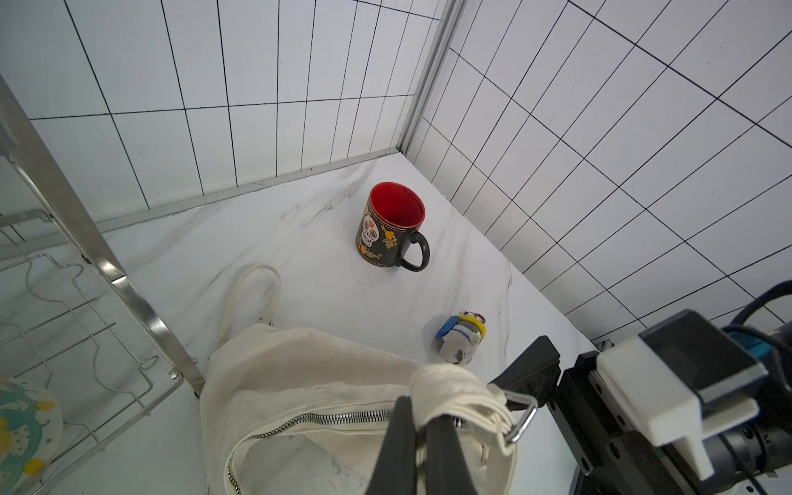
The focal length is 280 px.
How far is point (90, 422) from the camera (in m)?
0.275
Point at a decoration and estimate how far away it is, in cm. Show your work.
Pixel: (460, 339)
Endpoints: (443, 325), (477, 346)
Span in pixels = sqrt((477 - 443)^2 + (346 - 325)^2) = 40 px
Physical span: about 6.2 cm
Depth = focal length * physical span / span in pixels = 280 * 6.2 / 40 = 43.4 cm
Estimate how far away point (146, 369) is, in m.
0.313
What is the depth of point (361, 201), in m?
0.603
